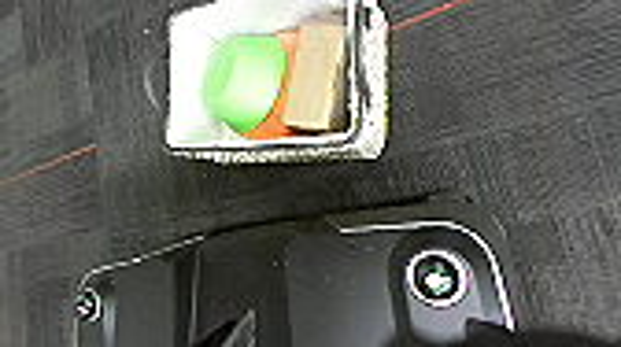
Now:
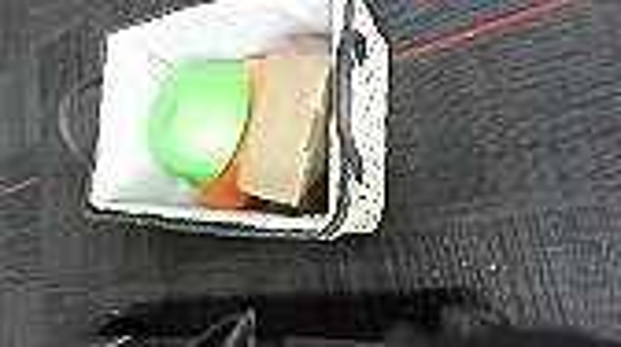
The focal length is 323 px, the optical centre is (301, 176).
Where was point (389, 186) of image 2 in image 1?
[391, 124]
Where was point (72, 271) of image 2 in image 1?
[132, 216]
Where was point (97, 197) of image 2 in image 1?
[173, 140]
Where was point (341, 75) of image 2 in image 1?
[358, 35]
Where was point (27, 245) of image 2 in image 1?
[88, 200]
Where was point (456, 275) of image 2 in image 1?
[438, 181]
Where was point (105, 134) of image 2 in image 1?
[173, 93]
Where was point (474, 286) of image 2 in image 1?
[451, 187]
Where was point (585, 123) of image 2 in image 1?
[525, 67]
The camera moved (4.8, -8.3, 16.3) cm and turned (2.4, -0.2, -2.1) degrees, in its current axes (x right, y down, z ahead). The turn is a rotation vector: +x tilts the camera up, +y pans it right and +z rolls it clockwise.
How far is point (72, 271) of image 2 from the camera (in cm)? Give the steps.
In image 1: (132, 216)
Lens distortion: small
Corrected for the turn = (132, 216) rotated by (-2.4, 0.2, 2.1) degrees = (131, 223)
Shift in x = 131 - 72 = 59 px
Pixels from centre = 131 - 301 = -170 px
Depth = (focal length * move right - pixels from centre * move ahead) / shift = (323 * 4.8 - (-170) * 16.3) / 59 = (1550.4 - (-2771)) / 59 = 4321.4 / 59 = 73.2 cm
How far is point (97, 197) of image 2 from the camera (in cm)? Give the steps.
In image 1: (173, 140)
Lens distortion: small
Corrected for the turn = (173, 140) rotated by (-2.4, 0.2, 2.1) degrees = (176, 149)
Shift in x = 176 - 97 = 79 px
Pixels from centre = 176 - 301 = -125 px
Depth = (focal length * move right - pixels from centre * move ahead) / shift = (323 * 4.8 - (-125) * 16.3) / 79 = (1550.4 - (-2037.5)) / 79 = 3587.9 / 79 = 45.4 cm
